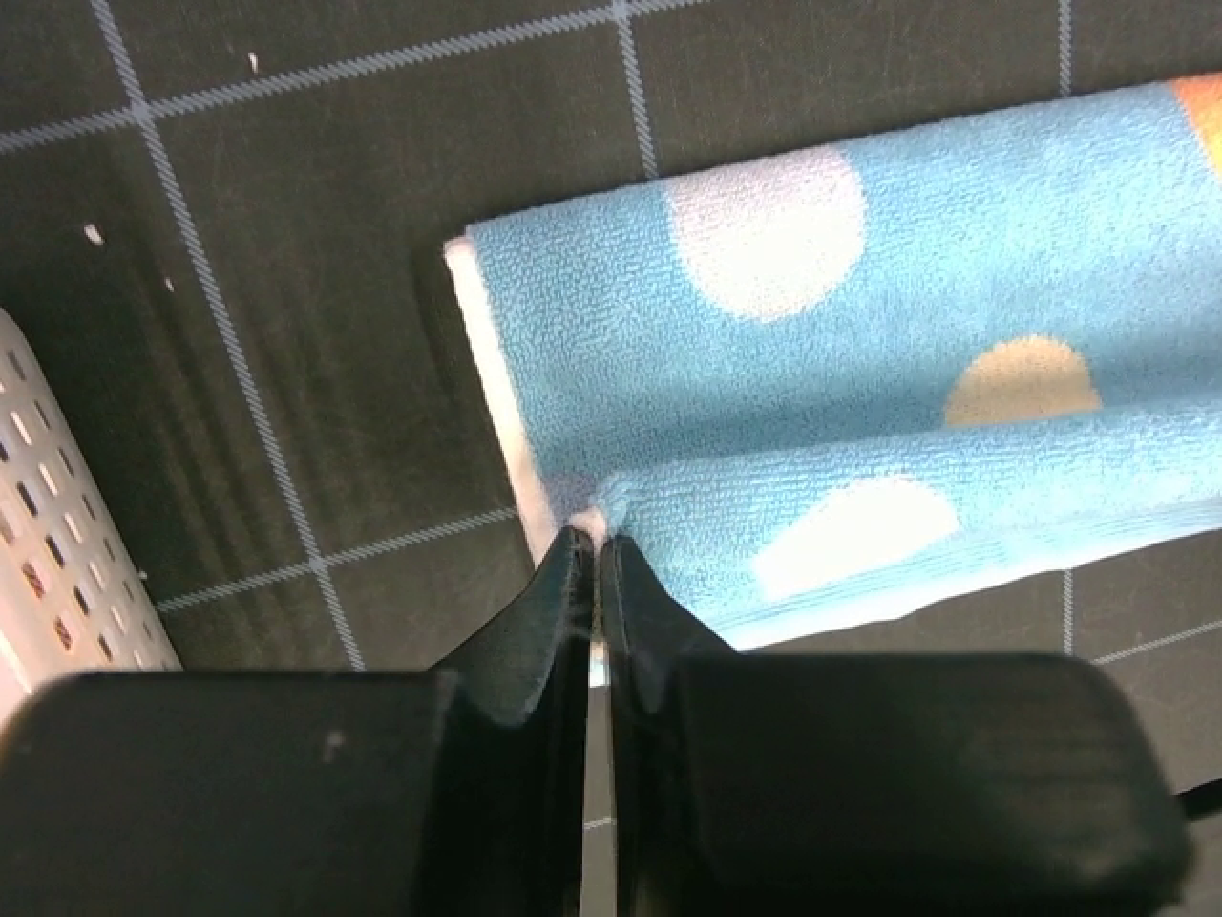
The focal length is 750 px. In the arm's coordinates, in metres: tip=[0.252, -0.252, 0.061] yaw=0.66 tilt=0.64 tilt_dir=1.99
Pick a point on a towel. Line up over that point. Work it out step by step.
Towel: at (888, 373)
Where the gripper would land: (574, 504)
Offset right in the picture ≈ 0.080 m
Offset up in the picture ≈ 0.029 m
Picture right, in the arm's axes = (cos(yaw), sin(yaw)) = (cos(0.66), sin(0.66)) = (0.790, 0.613)
Picture up, in the arm's axes = (-sin(yaw), cos(yaw)) = (-0.613, 0.790)
Move = offset right · picture right + offset up · picture up = 0.080 · (0.790, 0.613) + 0.029 · (-0.613, 0.790) = (0.045, 0.072) m
New position = tip + move = (0.252, -0.252) + (0.045, 0.072) = (0.297, -0.180) m
Distance to move = √(0.045² + 0.072²) = 0.085 m
Lined up already (within 0.02 m)? 0.085 ≥ 0.02, so no
